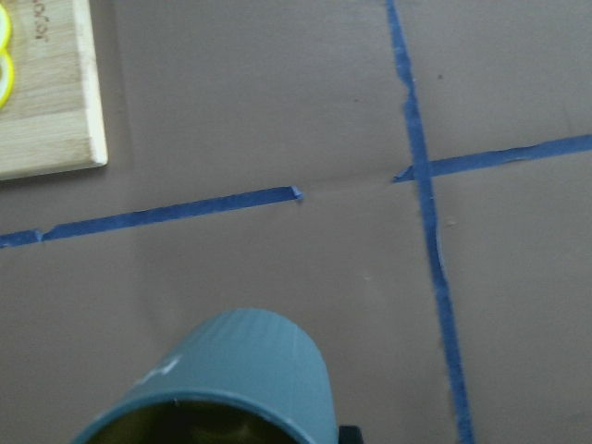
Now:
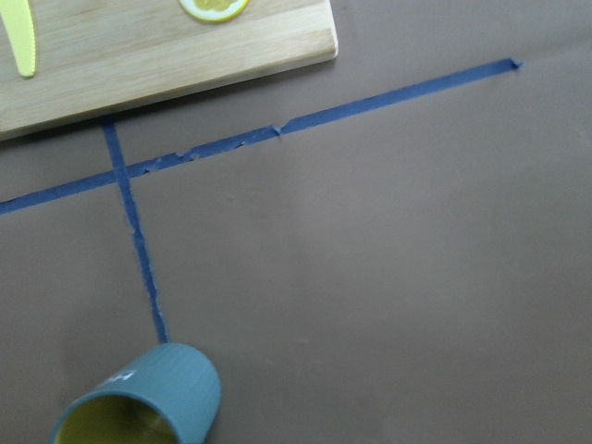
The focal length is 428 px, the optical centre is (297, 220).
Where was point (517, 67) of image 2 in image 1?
[298, 196]
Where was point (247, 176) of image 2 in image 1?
[8, 280]
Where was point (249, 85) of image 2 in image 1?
[17, 184]
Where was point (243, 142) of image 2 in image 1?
[6, 244]
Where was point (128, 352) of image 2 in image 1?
out of view
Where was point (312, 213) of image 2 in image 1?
[70, 328]
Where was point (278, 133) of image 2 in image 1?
[42, 239]
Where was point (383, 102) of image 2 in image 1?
[153, 218]
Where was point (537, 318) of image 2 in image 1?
out of view
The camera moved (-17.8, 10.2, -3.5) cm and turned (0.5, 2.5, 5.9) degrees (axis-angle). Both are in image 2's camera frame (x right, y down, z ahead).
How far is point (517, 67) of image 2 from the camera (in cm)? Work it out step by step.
In image 1: (298, 196)
Lens distortion: small
With the camera's turn undone = (298, 196) rotated by (-0.5, -2.5, -5.9) degrees = (277, 201)
Disparity in x = 277 − 517 = -240 px
Pixels from centre = 277 − 297 = -20 px
Depth = (focal length × move right − pixels from centre × move ahead) ÷ disparity = (428 × (-17.8) − (-20) × (-3.5)) ÷ (-240) = (-7618.4 − 70) ÷ (-240) = -7688.4 ÷ (-240) = 32.0 cm
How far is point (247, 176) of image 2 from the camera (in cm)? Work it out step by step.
In image 1: (8, 280)
Lens distortion: small
With the camera's turn undone = (8, 280) rotated by (-0.5, -2.5, -5.9) degrees = (-12, 317)
Disparity in x = -12 − 247 = -259 px
Pixels from centre = -12 − 297 = -309 px
Depth = (focal length × move right − pixels from centre × move ahead) ÷ disparity = (428 × (-17.8) − (-309) × (-3.5)) ÷ (-259) = (-7618.4 − 1081.5) ÷ (-259) = -8699.9 ÷ (-259) = 33.6 cm
